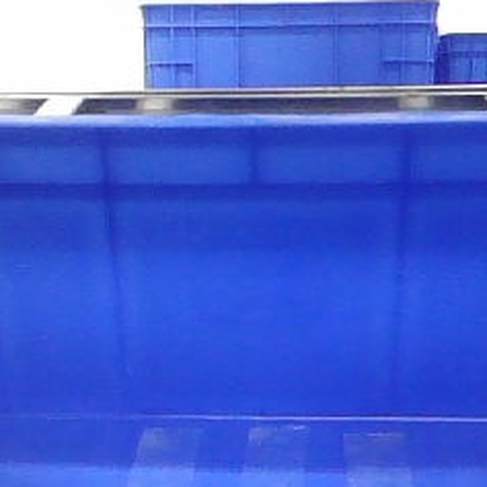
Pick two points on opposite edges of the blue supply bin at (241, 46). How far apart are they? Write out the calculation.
Actual span ≈ 40.9 cm
Edges: (147, 47), (435, 42)
Span in the image = √((435 - 147)² + (47 - 42)²) = 288 px
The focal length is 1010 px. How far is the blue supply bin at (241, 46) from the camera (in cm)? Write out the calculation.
Depth = focal length · actual span / span in the image = 1010 · 40.9 / 288 = 143.4 cm
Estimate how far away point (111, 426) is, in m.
0.525
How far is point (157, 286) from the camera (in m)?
0.495
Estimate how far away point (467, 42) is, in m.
1.724
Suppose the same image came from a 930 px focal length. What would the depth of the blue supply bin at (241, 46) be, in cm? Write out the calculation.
Depth = focal length · actual span / span in the image = 930 · 40.9 / 288 = 132.1 cm
